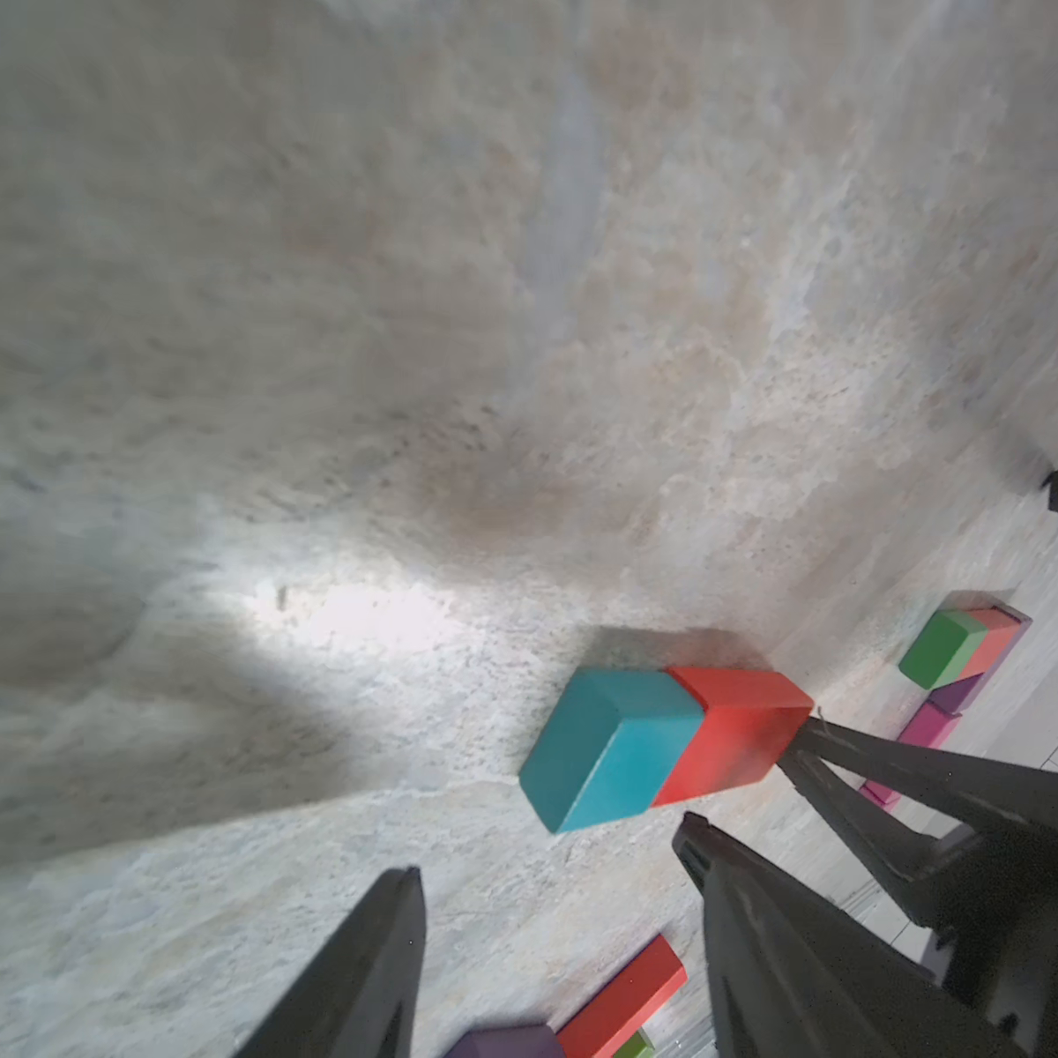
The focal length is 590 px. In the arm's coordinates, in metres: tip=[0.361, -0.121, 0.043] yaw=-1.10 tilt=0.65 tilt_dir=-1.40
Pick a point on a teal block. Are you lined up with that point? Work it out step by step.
Teal block: at (610, 748)
Spot straight below the gripper: (479, 755)
Gap right in the image ≈ 0.021 m
Gap up in the image ≈ 0.001 m
Image right, in the arm's axes = (cos(yaw), sin(yaw)) = (cos(-1.10), sin(-1.10)) = (0.454, -0.891)
Image up, in the arm's axes = (-sin(yaw), cos(yaw)) = (0.891, 0.454)
Move = gap right · image right + gap up · image up = 0.021 · (0.454, -0.891) + 0.001 · (0.891, 0.454) = (0.010, -0.018) m
Goal = tip + move = (0.361, -0.121) + (0.010, -0.018) = (0.371, -0.139) m
Length of the move = √(0.010² + (-0.018)²) = 0.021 m
Lined up (within 0.02 m)? 0.021 ≥ 0.02, so no
